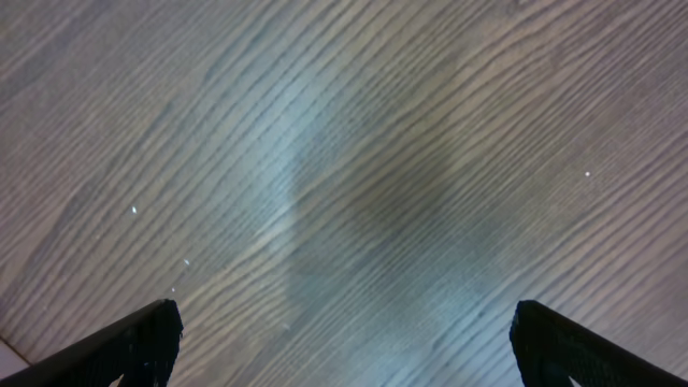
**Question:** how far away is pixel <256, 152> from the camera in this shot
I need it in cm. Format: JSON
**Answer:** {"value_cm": 26.8}

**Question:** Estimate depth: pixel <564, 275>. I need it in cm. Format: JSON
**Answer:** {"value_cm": 28.1}

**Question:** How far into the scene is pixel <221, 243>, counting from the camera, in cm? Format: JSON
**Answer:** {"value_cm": 27.7}

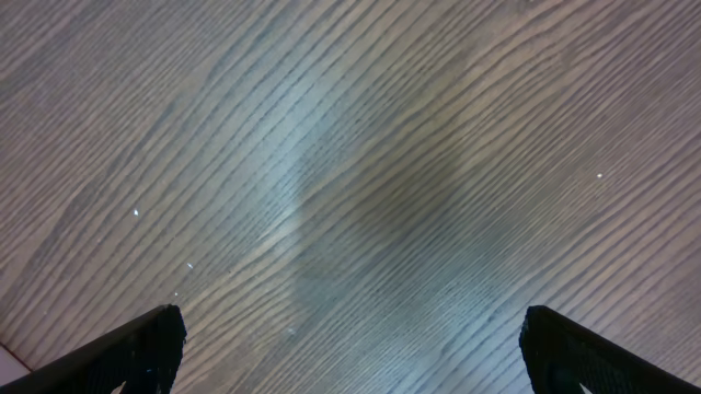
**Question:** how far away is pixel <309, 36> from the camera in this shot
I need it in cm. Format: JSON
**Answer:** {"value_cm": 25.6}

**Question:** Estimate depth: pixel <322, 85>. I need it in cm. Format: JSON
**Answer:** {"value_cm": 26.1}

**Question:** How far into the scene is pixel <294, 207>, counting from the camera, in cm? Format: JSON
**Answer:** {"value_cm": 27.2}

